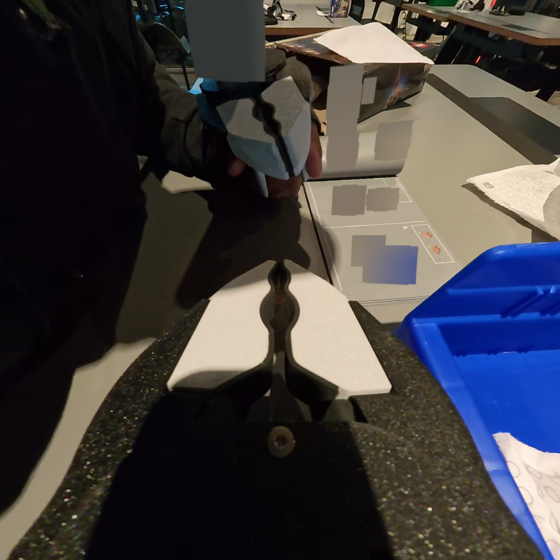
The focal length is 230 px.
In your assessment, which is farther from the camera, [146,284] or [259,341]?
[146,284]

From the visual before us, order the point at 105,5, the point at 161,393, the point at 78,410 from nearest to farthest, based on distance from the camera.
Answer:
the point at 161,393 → the point at 78,410 → the point at 105,5

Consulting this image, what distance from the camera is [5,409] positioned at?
0.153 m

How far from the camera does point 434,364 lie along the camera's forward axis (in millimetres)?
120

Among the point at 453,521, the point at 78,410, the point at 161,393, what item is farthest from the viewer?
the point at 78,410

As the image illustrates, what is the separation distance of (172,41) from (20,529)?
2.255 ft

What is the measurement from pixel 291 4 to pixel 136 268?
293.1 centimetres

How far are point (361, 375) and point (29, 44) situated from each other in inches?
9.60

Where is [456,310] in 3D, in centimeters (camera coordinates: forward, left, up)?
(12.8, -9.6, -1.7)

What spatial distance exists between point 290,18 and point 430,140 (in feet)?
6.086

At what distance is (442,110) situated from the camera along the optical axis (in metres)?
0.464

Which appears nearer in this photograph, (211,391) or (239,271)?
(211,391)

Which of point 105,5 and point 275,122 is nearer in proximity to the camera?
point 275,122

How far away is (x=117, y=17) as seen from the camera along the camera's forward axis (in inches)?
8.42

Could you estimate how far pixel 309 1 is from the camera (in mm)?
2452

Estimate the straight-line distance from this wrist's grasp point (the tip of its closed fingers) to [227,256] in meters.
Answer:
0.104

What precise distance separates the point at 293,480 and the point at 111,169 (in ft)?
0.924

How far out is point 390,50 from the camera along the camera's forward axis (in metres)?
0.396

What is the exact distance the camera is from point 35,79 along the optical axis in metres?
0.141

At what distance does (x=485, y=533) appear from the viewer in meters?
0.039

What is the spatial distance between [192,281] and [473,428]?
20.9cm

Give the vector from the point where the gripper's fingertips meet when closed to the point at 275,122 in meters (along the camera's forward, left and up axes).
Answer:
(0.011, 0.003, 0.095)

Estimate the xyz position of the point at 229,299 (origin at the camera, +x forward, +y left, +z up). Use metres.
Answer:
(0.095, 0.021, -0.008)

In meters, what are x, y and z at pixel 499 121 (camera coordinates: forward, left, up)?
(0.432, -0.404, 0.291)

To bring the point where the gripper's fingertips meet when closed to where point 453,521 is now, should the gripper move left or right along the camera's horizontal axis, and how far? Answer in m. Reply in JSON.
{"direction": "right", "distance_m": 0.030}

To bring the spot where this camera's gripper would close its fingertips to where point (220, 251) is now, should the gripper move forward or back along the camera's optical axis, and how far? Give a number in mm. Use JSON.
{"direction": "forward", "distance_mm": 93}

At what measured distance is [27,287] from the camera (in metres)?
0.156
